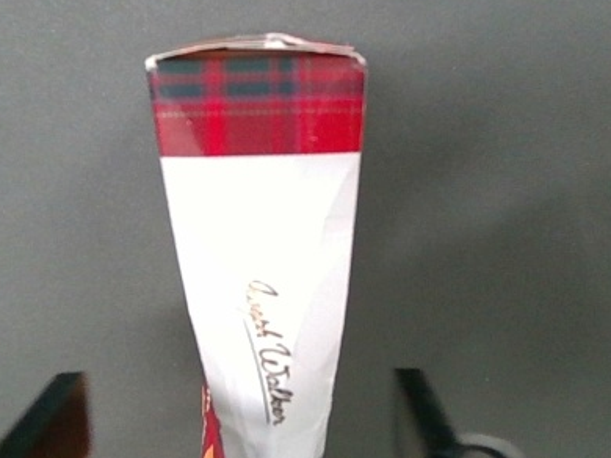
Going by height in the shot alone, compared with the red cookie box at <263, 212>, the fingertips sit lower.
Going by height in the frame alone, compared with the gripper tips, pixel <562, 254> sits higher.
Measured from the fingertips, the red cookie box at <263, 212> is 7.3 cm away.
